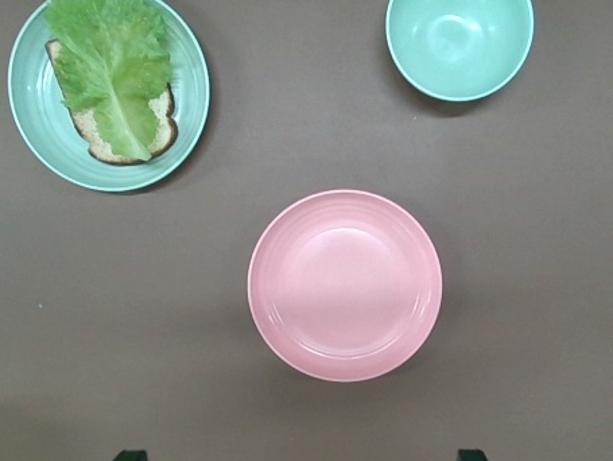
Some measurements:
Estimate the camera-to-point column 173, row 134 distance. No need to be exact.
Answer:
55 cm
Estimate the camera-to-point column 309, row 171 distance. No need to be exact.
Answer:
55 cm
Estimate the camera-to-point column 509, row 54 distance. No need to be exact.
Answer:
49 cm
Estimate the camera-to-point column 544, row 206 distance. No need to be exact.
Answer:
53 cm
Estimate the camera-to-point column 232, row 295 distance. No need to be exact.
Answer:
56 cm
